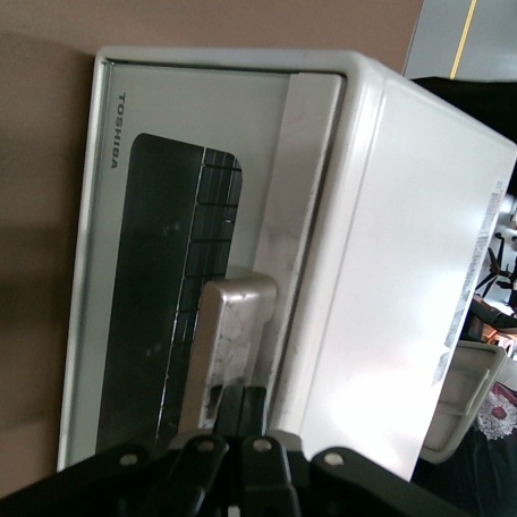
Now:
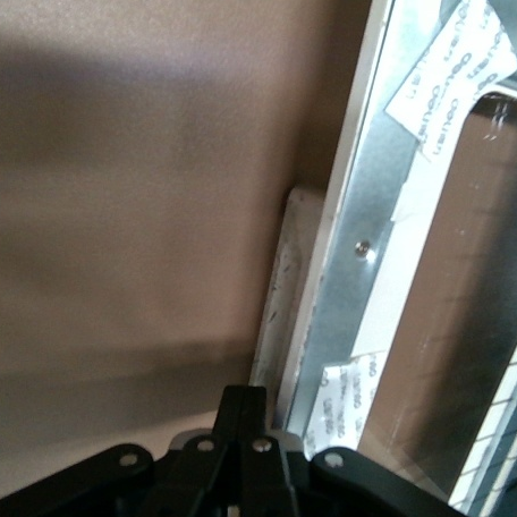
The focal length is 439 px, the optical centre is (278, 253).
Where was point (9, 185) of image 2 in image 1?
out of view
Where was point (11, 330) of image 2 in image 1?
out of view
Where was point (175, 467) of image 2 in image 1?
on the gripper
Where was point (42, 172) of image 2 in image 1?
out of view
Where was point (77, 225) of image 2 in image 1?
out of view
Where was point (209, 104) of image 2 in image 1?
out of view
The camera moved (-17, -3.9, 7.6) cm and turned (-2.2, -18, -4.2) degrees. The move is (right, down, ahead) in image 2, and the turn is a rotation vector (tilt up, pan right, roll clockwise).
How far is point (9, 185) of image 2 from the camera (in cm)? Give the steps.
In image 1: out of view, so can't triangulate
Depth by eye ≈ 11.3 cm
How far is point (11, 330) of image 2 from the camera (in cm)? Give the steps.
In image 1: out of view, so can't triangulate
Depth by eye ≈ 12.7 cm
